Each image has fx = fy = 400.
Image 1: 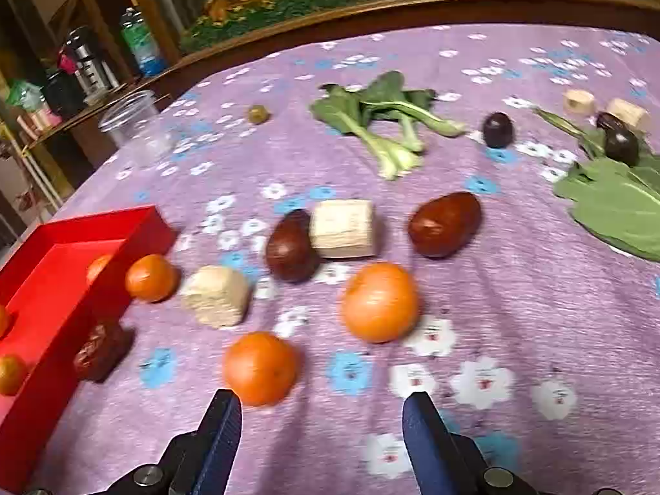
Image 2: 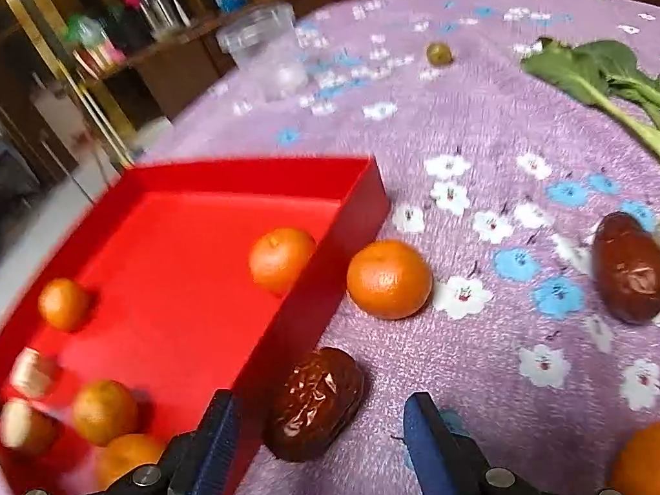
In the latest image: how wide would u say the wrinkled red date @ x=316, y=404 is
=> I'd say 2.7 cm.
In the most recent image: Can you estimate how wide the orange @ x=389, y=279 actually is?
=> 3.3 cm
